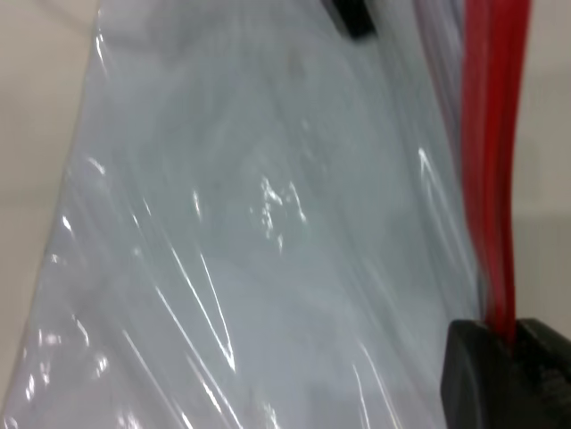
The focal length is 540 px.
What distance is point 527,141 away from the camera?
0.697 feet

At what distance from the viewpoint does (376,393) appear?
0.223 meters

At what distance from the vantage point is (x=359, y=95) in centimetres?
23.0

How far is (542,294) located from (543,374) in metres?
0.119

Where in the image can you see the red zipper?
(495, 178)

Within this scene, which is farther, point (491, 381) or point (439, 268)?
point (439, 268)

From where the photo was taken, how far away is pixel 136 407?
242 millimetres

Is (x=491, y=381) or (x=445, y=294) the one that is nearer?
(x=491, y=381)

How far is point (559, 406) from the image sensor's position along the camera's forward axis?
0.094 m

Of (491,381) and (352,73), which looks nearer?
(491,381)

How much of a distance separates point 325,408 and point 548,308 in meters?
0.096

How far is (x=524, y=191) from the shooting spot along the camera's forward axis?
212 millimetres

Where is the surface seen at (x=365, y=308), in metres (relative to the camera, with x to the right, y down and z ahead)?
(0.035, 0.037, 0.225)

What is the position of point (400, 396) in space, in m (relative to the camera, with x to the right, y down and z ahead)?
(0.048, 0.072, 0.221)

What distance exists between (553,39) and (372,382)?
6.02 inches

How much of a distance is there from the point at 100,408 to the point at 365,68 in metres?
0.189

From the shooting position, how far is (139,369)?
0.794 feet

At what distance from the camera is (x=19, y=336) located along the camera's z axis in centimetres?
25.2
